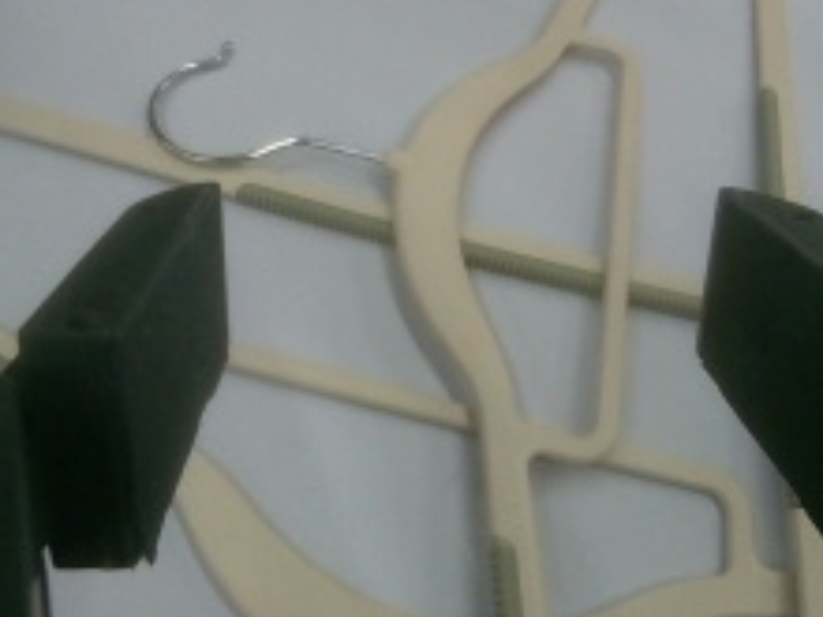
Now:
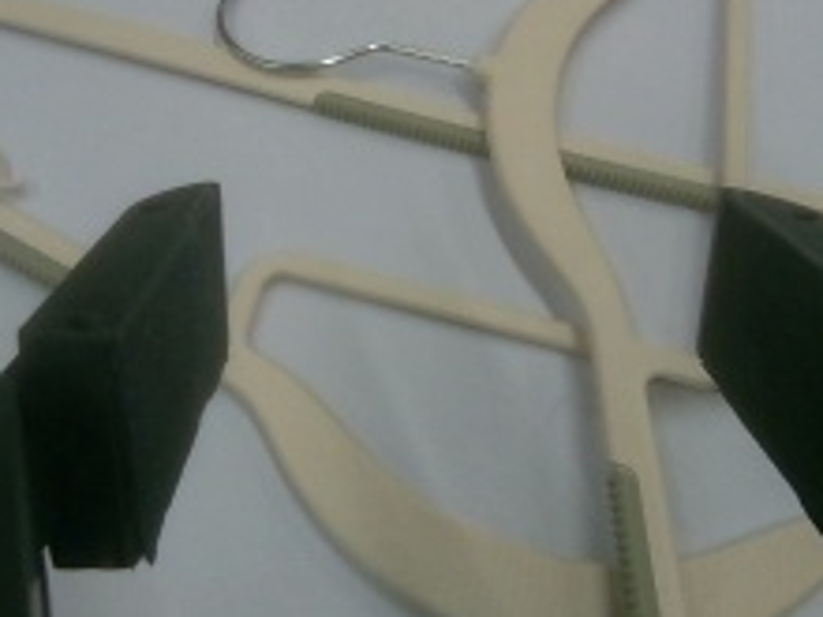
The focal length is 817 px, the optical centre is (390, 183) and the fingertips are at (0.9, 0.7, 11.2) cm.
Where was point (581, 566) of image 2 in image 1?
out of view
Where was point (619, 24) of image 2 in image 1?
[521, 118]
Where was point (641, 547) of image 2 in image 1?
[516, 615]
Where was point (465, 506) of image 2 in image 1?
[360, 579]
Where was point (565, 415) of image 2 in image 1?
[454, 491]
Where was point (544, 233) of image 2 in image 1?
[443, 317]
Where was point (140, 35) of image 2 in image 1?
[74, 128]
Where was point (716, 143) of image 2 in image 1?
[605, 233]
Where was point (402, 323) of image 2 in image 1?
[309, 404]
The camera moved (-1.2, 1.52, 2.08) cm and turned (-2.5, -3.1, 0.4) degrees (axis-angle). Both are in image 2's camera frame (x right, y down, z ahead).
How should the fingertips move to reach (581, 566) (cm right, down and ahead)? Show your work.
In image 1: out of view, so can't triangulate
Estimated depth ≈ 16.7 cm
Right of the camera = (x − centre x) × depth / focal length = (581 − 390) × 16.7 / 817 = 3.9 cm
Down from the camera = (y − centre y) × depth / focal length = (566 − 183) × 16.7 / 817 = 7.8 cm
From the fingertips = (right, down, depth) − fingertips = (3.9, 7.8, 16.7) − (0.9, 0.7, 11.2) = (3.0, 7.1, 5.5) cm
Between the fingers? no
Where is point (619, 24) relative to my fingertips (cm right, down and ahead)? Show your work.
In image 1: (521, 118)
Lens distortion: small
With the camera's turn undone = (521, 118) rotated by (2.5, 3.1, -0.4) degrees = (567, 80)
Shift in y = 80 − 24 = 56 px
Pixels from centre = 80 − 183 = -103 px
Depth = (focal length × move down − pixels from centre × move ahead) / shift = (817 × 1.52 − (-103) × 2.08) / 56 = (1241.84 − (-214.24)) / 56 = 1456.08 / 56 = 26.0 cm
Right of the camera = (x − centre x) × depth / focal length = (619 − 390) × 26.0 / 817 = 7.3 cm
Down from the camera = (y − centre y) × depth / focal length = (24 − 183) × 26.0 / 817 = -5.1 cm
From the fingertips = (right, down, depth) − fingertips = (7.3, -5.1, 26.0) − (0.9, 0.7, 11.2) = (6.4, -5.8, 14.8) cm
Between the fingers? no
